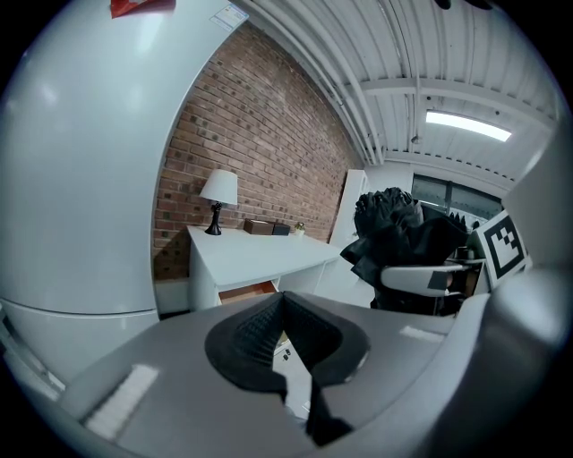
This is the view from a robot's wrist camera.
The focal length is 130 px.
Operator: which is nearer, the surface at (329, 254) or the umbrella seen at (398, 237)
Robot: The umbrella seen at (398, 237) sits closer.
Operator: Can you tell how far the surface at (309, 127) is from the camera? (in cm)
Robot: About 124.3 cm from the camera.
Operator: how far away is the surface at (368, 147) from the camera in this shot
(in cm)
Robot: That's 206.5 cm.
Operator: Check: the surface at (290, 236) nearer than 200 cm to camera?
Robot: Yes.
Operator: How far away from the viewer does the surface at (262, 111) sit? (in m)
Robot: Looks like 0.843 m.
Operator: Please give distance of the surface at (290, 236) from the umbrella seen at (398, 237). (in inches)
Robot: The distance is about 45.9 in.
